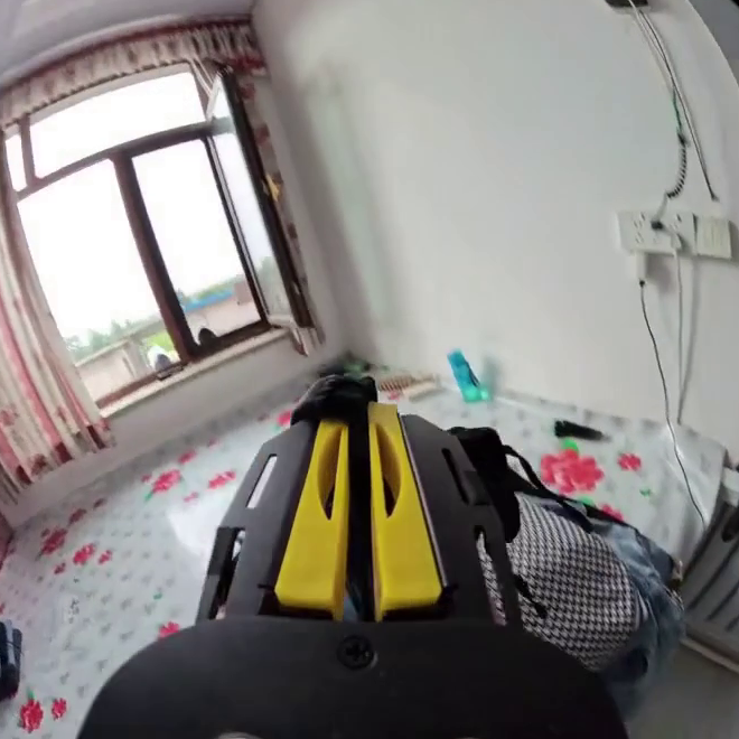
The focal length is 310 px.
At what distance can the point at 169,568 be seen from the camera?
0.918m

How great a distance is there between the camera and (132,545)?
102.7 cm

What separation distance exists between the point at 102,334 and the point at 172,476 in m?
1.162

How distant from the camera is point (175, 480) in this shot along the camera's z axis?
1490 mm

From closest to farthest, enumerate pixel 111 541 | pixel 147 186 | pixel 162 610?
pixel 162 610
pixel 111 541
pixel 147 186

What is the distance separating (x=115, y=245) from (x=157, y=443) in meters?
1.433

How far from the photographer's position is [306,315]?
190.6 centimetres

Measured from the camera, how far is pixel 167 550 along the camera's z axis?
1.010 meters

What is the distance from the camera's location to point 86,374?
5.464 ft

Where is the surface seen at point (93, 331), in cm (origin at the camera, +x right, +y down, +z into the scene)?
(-189.6, -32.9, 165.5)

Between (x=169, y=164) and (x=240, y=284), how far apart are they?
3.538 ft

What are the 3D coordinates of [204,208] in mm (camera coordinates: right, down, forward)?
(-1158, -1201, 1940)

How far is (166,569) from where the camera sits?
0.911 m

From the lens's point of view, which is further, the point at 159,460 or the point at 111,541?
the point at 159,460

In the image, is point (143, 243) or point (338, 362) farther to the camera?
point (338, 362)

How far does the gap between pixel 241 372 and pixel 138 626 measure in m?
1.791

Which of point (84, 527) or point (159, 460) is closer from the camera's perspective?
point (84, 527)

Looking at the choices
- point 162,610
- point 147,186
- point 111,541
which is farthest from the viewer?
point 147,186

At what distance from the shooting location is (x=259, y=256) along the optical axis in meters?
1.963

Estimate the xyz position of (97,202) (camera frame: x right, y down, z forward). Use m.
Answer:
(-1.763, -1.205, 1.455)

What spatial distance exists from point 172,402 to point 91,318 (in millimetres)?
859

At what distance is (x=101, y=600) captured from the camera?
2.376ft

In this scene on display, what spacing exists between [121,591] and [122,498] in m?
0.755
